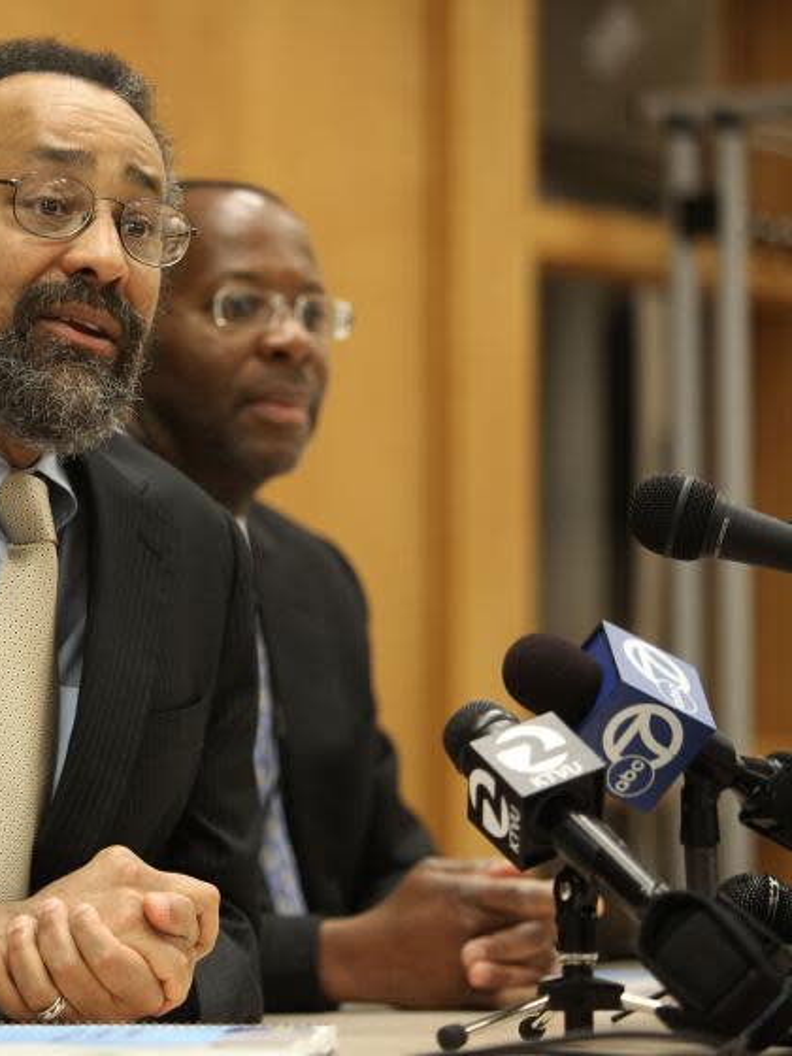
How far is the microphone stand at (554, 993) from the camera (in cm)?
399.1
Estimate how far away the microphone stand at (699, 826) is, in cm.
398.4
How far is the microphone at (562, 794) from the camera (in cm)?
391.9
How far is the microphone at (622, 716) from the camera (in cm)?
399.9
